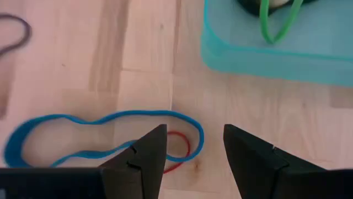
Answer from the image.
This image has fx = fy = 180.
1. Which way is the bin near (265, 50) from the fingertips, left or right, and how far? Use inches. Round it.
About 3 inches right, I think.
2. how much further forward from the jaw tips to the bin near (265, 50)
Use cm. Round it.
About 7 centimeters.
